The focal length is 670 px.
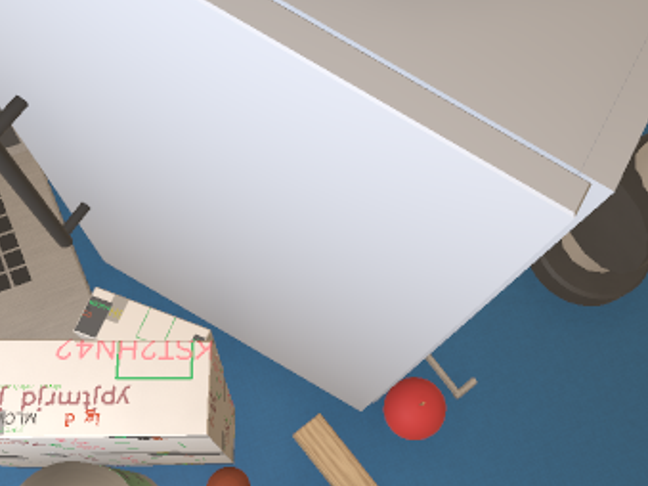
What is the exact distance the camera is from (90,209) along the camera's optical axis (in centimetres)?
52.7

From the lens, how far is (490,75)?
0.22m

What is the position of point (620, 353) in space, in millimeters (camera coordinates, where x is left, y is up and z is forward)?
(-323, -120, 697)

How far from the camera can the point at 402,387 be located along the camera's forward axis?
618 mm

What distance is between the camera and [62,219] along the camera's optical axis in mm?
690

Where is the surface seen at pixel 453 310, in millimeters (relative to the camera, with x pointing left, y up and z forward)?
(-62, -33, 312)

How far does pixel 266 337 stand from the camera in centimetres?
58.7

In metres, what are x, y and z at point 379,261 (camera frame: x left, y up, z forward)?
(-0.026, -0.009, 0.311)

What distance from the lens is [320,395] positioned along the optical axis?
0.66 meters

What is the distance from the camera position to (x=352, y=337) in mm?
443

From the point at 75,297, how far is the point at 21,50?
37.2 centimetres

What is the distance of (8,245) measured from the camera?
67.2 cm

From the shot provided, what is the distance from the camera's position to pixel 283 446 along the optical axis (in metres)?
0.63
